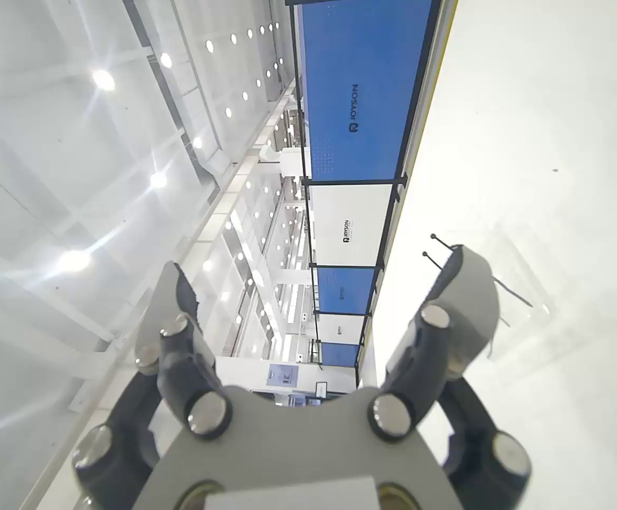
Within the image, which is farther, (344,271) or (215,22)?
(215,22)

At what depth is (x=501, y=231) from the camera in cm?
21.7

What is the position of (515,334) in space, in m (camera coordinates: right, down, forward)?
(0.173, 0.066, 0.198)

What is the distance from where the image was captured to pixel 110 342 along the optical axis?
343.0cm

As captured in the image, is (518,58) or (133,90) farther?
(133,90)

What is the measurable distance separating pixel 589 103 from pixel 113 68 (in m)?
4.14

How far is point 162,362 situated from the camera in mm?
74

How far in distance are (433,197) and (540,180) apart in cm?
19.9

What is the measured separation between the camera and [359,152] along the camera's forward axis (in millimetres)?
2403

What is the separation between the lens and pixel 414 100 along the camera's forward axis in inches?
79.41

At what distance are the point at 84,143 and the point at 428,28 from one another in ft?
11.35

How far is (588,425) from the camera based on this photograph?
0.453ft

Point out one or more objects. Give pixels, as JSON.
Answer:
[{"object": "zip ties", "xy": [433, 236]}]

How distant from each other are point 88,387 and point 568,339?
4.60 m

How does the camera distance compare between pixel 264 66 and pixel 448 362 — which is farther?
pixel 264 66

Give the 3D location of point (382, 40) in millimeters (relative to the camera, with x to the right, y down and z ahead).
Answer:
(569, -1613, 1749)

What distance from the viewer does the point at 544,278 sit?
0.17m

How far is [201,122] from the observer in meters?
4.31
